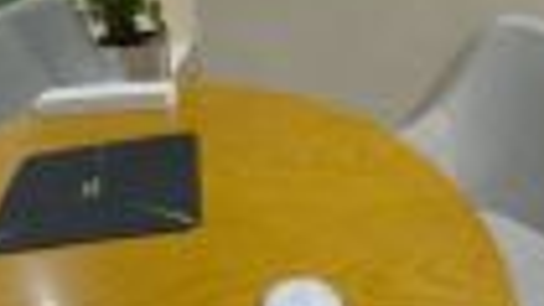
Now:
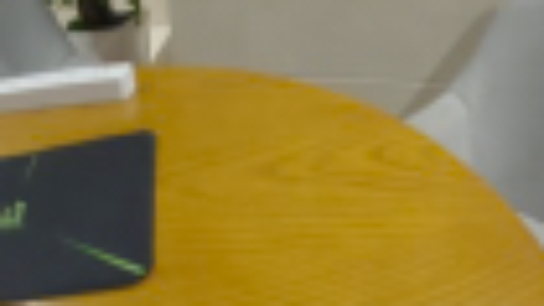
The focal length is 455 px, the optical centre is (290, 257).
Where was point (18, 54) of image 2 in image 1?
[57, 66]
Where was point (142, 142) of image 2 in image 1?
[187, 140]
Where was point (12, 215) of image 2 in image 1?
[91, 185]
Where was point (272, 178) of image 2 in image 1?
[283, 167]
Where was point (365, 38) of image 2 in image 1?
[365, 62]
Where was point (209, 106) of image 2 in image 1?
[236, 116]
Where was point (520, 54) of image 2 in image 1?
[500, 75]
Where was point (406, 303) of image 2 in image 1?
[372, 244]
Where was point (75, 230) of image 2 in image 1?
[142, 197]
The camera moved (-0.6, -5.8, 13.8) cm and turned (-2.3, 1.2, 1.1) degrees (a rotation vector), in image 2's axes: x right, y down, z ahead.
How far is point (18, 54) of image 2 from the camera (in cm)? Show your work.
Match in image 1: (57, 66)
Lens distortion: too large to triangulate
Estimated depth: about 91.5 cm
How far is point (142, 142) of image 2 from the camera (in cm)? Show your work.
Match in image 1: (187, 140)
Lens distortion: too large to triangulate
Estimated depth: about 39.6 cm
